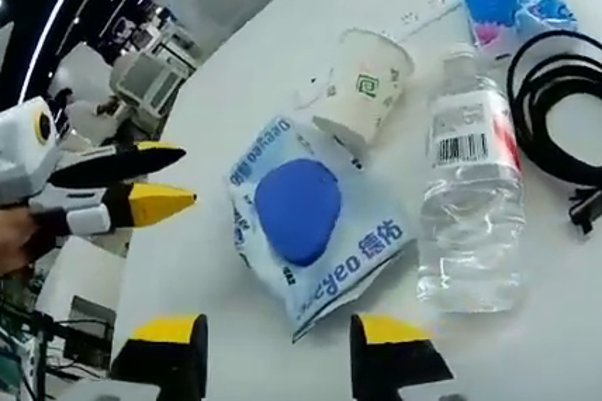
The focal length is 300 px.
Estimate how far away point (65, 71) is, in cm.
395.6
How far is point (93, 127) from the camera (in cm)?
305.9
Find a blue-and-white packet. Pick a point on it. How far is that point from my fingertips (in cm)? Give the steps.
Where the fingertips would meet: pixel (296, 306), depth: about 12.8 cm
Blue-and-white packet: pixel (369, 235), depth: about 18.6 cm
Ahead = object depth - fingertip depth = 18.6 - 12.8 = 5.8 cm
Right of the fingertips: about 5.2 cm
Down from the fingertips: about -2.2 cm
Distance = sqrt(ahead^2 + right^2 + down^2) = sqrt(5.8^2 + 5.2^2 + (-2.2)^2) = 8.1 cm
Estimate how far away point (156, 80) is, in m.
2.738
